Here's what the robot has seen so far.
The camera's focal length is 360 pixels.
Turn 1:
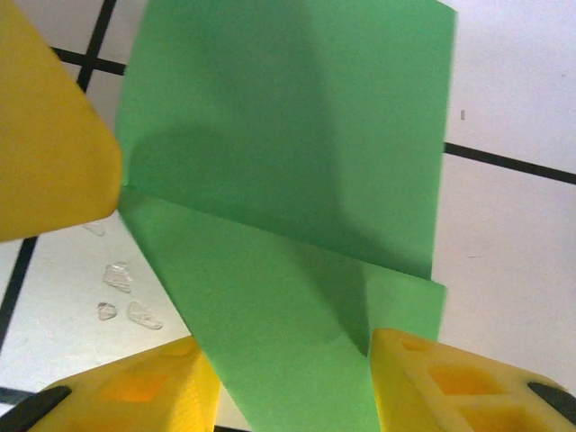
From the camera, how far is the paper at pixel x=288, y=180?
approx. 11 cm
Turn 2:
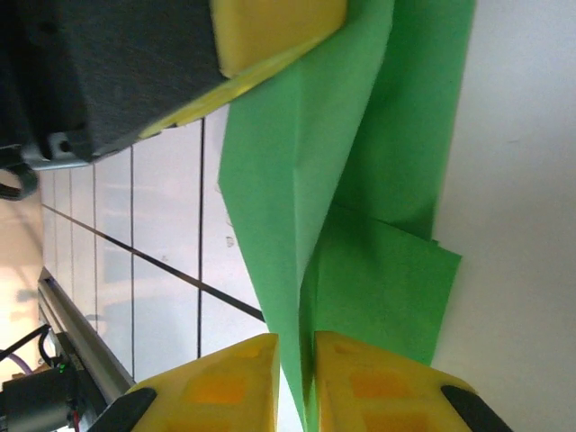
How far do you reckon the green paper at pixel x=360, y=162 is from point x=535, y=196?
approx. 4 cm
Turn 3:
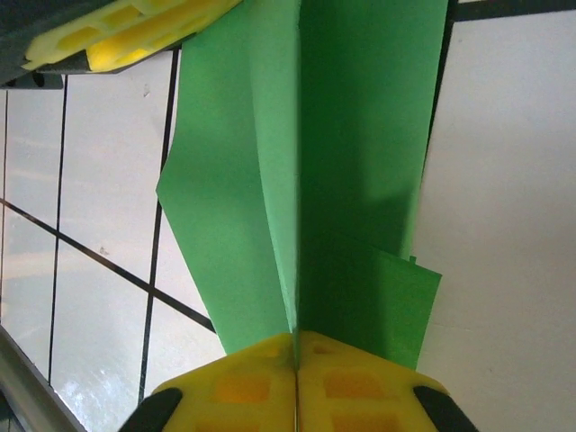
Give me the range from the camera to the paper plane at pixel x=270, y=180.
approx. 11 cm
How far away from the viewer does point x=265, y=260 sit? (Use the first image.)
approx. 10 cm
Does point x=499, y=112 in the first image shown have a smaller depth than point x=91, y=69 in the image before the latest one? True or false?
false
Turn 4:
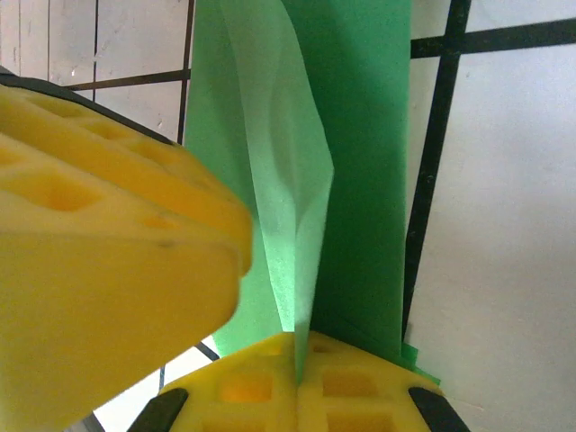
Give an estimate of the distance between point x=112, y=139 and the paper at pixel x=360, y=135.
approx. 6 cm
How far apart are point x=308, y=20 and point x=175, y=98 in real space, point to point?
approx. 7 cm
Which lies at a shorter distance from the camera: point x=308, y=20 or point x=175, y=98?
point x=308, y=20
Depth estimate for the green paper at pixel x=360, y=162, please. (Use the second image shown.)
approx. 10 cm
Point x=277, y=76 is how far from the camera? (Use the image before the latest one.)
approx. 10 cm
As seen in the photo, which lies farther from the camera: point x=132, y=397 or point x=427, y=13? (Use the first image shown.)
point x=427, y=13
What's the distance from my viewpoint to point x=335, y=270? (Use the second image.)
approx. 11 cm
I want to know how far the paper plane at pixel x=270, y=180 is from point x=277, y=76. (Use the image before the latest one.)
approx. 3 cm
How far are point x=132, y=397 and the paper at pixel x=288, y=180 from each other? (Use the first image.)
approx. 7 cm
